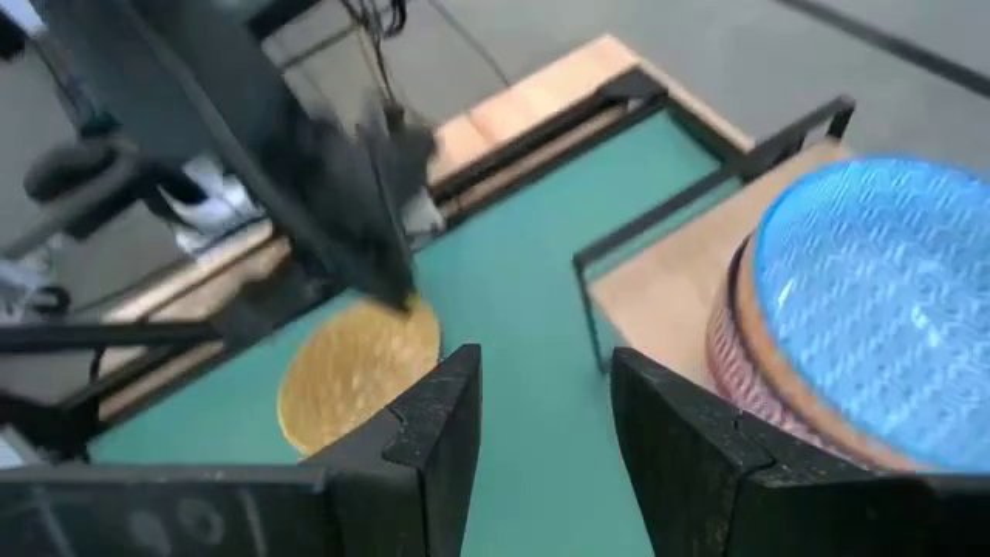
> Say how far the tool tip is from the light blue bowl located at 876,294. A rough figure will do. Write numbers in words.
Six inches
